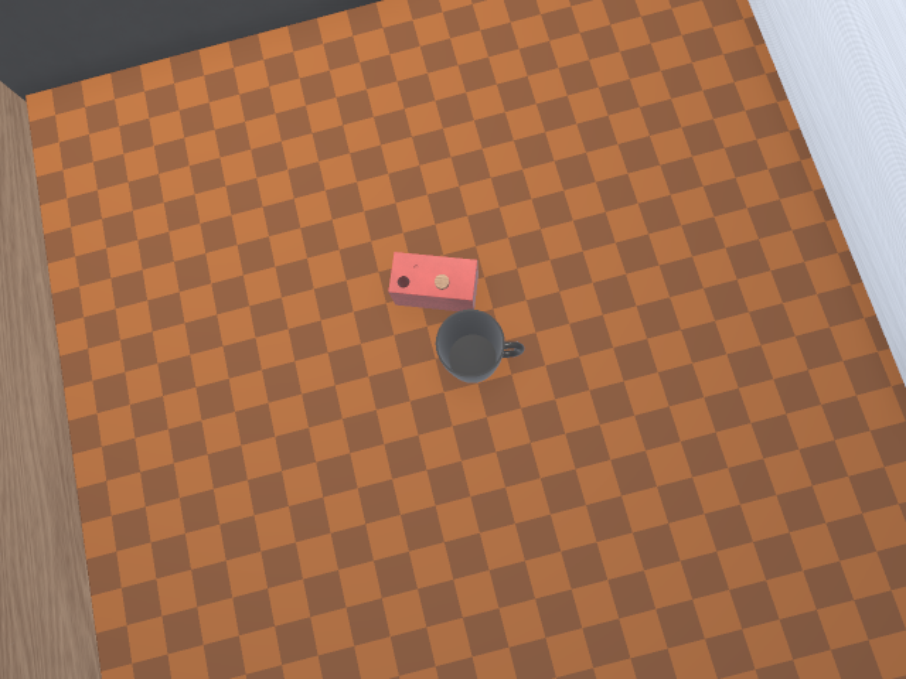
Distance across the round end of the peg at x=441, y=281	0.8 in
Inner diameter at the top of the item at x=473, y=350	3.3 in
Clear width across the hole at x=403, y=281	0.7 in
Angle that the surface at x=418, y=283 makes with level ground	0 degrees
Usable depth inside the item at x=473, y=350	4.3 in
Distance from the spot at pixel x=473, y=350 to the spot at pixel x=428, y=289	4.6 in
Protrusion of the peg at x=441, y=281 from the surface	0.3 in
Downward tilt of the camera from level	78 degrees
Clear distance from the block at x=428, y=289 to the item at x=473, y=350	0.9 in
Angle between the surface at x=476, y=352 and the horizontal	0 degrees
